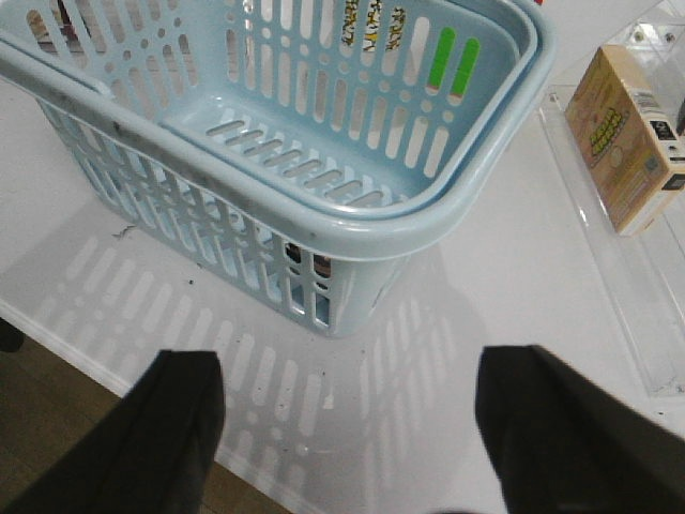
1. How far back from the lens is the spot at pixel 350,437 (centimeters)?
About 35.4 cm from the camera.
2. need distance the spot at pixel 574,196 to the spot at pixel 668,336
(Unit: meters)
About 0.144 m, straight-line.
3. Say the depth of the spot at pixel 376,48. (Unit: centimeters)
Depth: 39.4 cm.
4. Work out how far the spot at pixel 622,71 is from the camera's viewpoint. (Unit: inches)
18.0 in from the camera.
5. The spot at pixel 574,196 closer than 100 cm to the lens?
yes
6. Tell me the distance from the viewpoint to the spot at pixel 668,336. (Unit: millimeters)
That's 415 mm.
